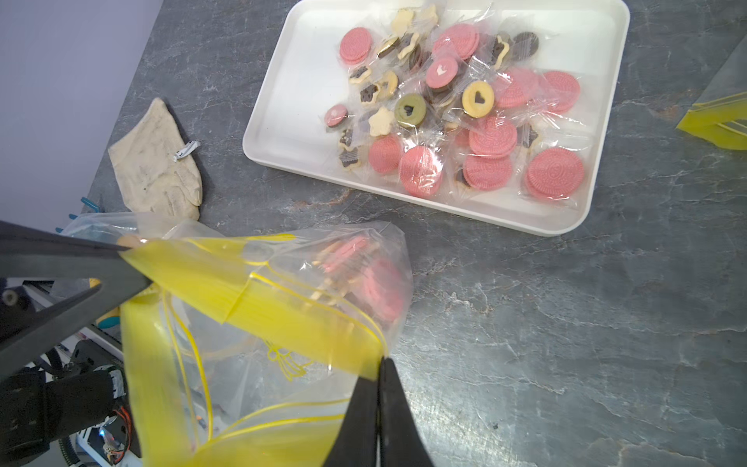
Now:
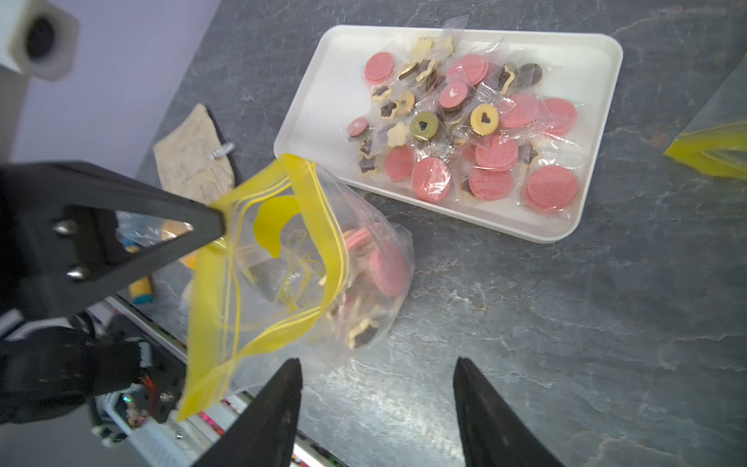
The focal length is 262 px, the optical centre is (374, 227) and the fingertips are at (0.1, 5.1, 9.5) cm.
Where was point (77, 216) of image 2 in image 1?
out of view
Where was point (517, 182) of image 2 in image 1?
[516, 169]
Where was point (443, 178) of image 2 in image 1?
[435, 169]
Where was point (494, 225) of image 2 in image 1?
[493, 219]
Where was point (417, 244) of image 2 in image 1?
[409, 244]
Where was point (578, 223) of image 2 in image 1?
[587, 213]
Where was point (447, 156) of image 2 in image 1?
[438, 144]
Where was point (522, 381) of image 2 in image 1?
[532, 388]
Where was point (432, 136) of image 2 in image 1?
[420, 122]
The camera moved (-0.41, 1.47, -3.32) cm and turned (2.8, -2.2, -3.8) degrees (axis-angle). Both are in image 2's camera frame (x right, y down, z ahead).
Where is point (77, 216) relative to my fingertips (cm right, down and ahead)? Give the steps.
In image 1: out of view, so can't triangulate
Depth ≈ 12.5 cm
Right of the camera = (x − centre x) × depth / focal length = (77 − 374) × 12.5 / 262 = -14.2 cm
Down from the camera = (y − centre y) × depth / focal length = (216 − 227) × 12.5 / 262 = -0.5 cm
From the fingertips = (right, down, depth) − fingertips = (-14.2, -0.5, 12.5) − (0.1, 5.1, 9.5) = (-14.3, -5.6, 3.0) cm
Between the fingers? no
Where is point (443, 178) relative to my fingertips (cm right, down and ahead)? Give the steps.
In image 1: (435, 169)
Lens distortion: small
With the camera's turn undone = (435, 169) rotated by (-2.8, 2.2, 3.8) degrees = (448, 186)
Shift in y = 186 − 178 = 8 px, too small to triangulate
Depth ≈ 29.0 cm
Right of the camera ≈ 7.6 cm
Down from the camera ≈ -5.0 cm
From the fingertips = (right, down, depth) − fingertips = (7.6, -5.0, 29.0) − (0.1, 5.1, 9.5) = (7.5, -10.1, 19.5) cm
Between the fingers? no
